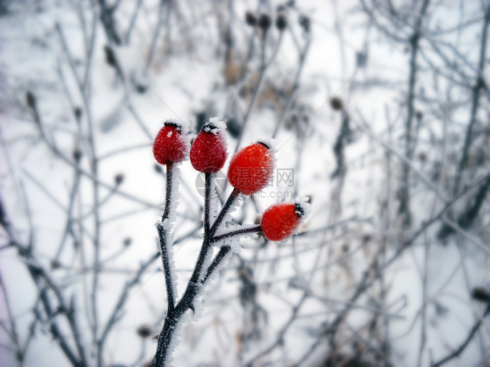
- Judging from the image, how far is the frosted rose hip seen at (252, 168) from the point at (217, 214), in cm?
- Best guess: 2.2 cm.
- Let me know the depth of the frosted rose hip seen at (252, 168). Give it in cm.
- Maybe 10.9 cm.
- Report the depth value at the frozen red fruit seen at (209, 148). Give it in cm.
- Around 11.3 cm.
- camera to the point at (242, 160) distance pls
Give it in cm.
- I'd estimate 11.1 cm.
